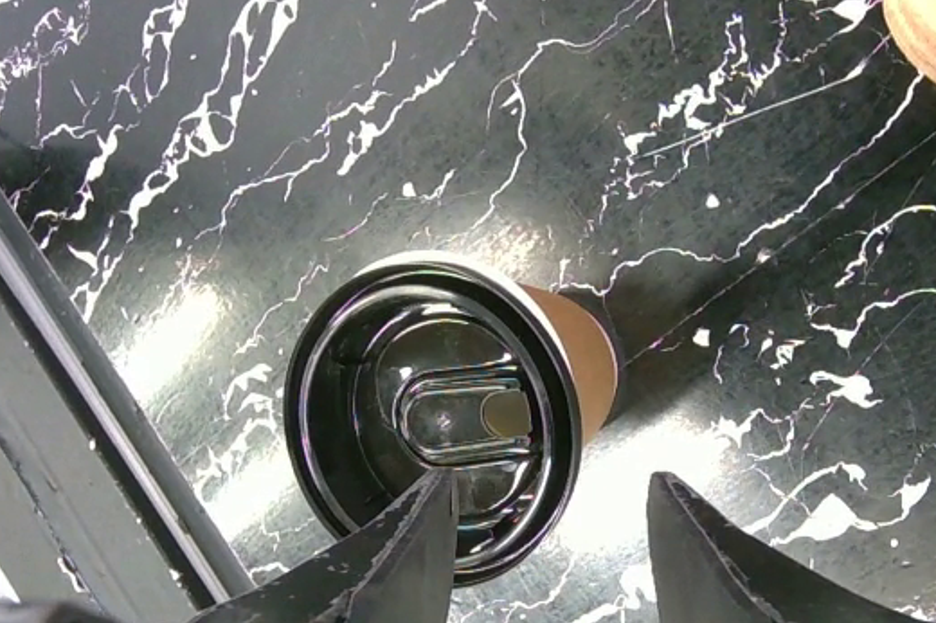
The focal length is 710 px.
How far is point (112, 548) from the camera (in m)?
0.389
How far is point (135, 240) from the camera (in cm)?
35.3
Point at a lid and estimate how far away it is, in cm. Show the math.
Pixel: (427, 368)
Opposite edges: (294, 352), (576, 470)
Span in the image = √((576 − 294)² + (470 − 352)²) = 306 px
Physical span ≈ 8.6 cm
Depth = focal length × physical span ÷ span in the image = 710 × 8.6 ÷ 306 = 20.0 cm
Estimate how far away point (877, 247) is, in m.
0.237
